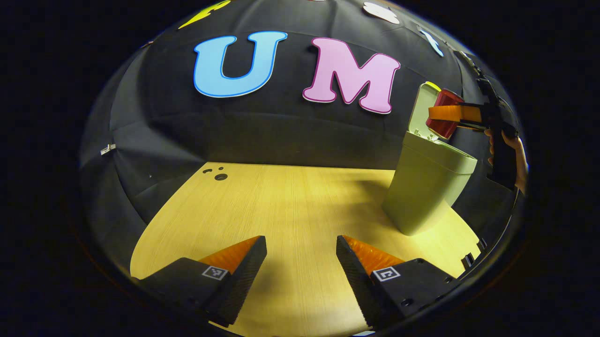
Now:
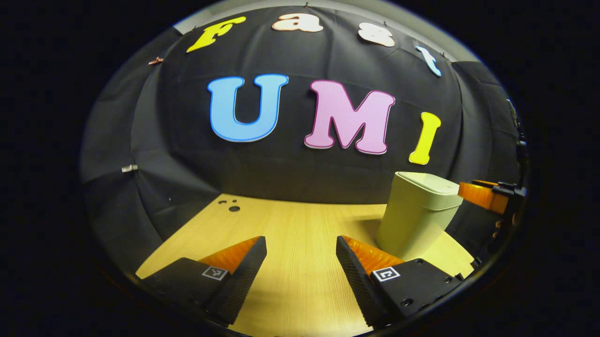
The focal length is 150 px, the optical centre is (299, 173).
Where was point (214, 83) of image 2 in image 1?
[203, 44]
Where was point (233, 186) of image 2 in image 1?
[219, 152]
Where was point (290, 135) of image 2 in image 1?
[287, 90]
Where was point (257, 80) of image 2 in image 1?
[251, 37]
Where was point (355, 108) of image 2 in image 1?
[360, 66]
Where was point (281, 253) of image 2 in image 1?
[279, 230]
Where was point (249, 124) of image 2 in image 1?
[238, 78]
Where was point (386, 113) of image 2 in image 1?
[391, 76]
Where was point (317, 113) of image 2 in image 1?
[318, 66]
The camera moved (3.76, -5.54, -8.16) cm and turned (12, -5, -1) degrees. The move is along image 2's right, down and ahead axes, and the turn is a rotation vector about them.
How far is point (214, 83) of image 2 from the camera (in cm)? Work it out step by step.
Match in image 1: (203, 44)
Lens distortion: too large to triangulate
Depth by eye ≈ 45.3 cm
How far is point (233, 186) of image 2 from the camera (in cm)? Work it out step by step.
Match in image 1: (219, 152)
Lens distortion: too large to triangulate
Depth by eye ≈ 68.8 cm
